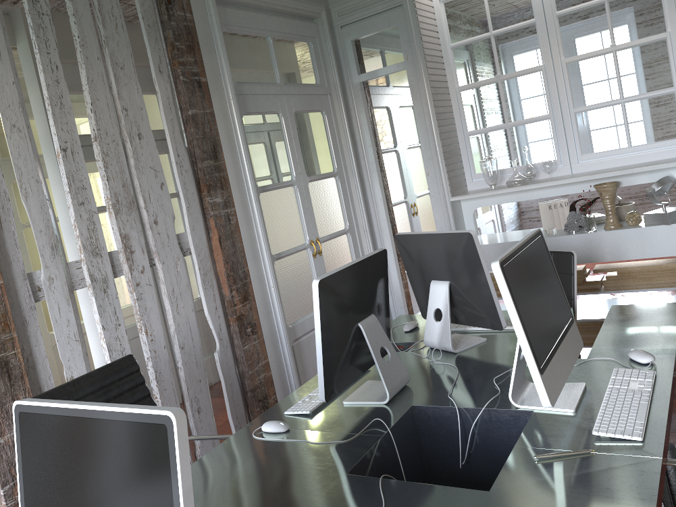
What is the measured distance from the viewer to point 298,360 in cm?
364

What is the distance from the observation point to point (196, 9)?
311cm

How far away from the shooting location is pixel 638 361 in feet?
6.40

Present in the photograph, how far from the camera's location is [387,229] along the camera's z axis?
14.4ft

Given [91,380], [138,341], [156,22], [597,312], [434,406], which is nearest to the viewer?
[434,406]

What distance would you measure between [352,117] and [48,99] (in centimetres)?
232

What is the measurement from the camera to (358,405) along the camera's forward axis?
2100 mm

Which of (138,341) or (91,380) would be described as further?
(138,341)

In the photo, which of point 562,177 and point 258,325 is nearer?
point 258,325

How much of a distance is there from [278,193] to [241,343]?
0.98 metres

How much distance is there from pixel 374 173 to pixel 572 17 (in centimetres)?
166

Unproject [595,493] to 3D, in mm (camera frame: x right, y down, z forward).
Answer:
(567, 526, 1345)

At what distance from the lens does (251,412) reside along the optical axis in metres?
3.24

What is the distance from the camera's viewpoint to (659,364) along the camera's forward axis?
1.92 meters

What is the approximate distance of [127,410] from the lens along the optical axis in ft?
3.38

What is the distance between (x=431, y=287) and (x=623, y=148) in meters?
2.06

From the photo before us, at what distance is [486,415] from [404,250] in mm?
916

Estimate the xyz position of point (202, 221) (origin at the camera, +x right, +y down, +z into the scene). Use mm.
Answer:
(-697, -167, 3071)

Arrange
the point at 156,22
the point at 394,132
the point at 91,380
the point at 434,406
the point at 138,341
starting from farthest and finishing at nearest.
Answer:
the point at 394,132 > the point at 138,341 > the point at 156,22 > the point at 91,380 > the point at 434,406

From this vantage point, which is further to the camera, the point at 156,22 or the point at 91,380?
the point at 156,22

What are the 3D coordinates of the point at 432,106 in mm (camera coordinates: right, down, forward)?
(642, -998, 4004)

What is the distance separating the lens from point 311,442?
189cm

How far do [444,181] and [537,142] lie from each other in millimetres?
688
